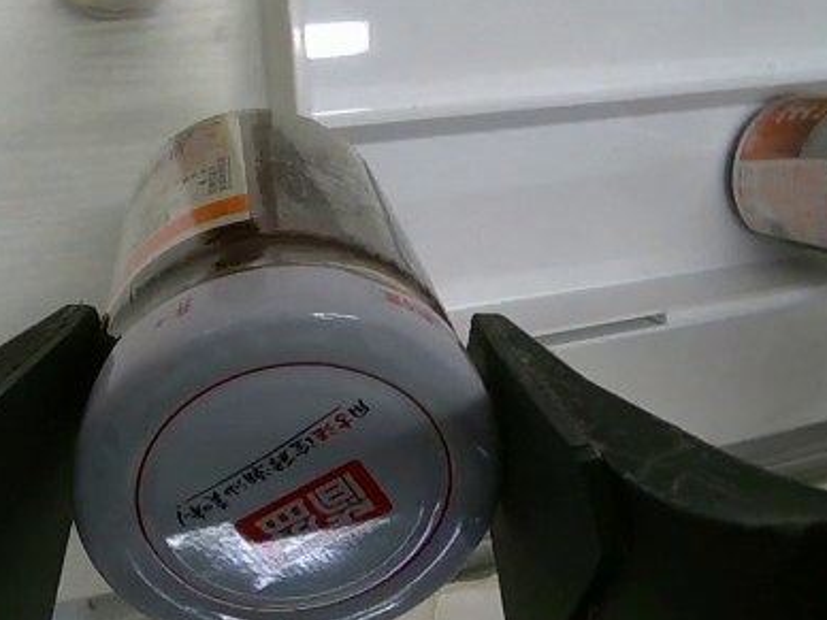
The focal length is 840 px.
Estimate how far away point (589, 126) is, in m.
0.326
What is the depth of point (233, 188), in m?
0.140
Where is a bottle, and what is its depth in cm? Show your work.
Position in the image: (284, 467)
Edge pixels: (113, 349), (495, 428)
Size in the image = √((495 - 113)² + (428 - 349)²) = 390 px
Actual size ≈ 5.3 cm
Depth = focal length × actual size / size in the image = 840 × 5.3 / 390 = 11.4 cm
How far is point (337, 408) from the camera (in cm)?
10.8
